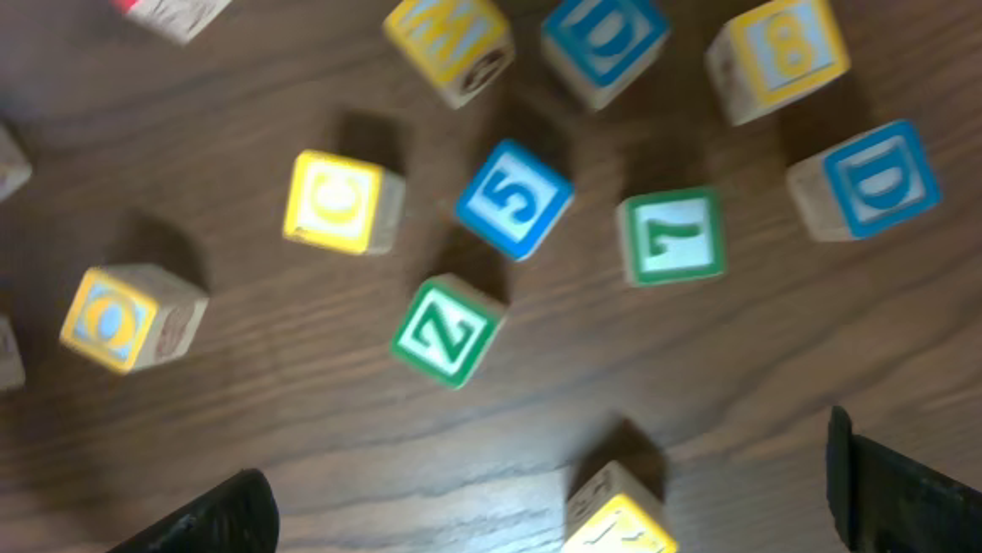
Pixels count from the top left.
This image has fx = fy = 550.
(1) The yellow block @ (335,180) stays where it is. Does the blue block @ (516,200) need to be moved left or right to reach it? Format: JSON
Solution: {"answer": "left"}
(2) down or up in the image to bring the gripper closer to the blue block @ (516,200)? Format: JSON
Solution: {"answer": "up"}
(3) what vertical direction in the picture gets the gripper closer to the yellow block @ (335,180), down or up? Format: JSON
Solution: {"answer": "up"}
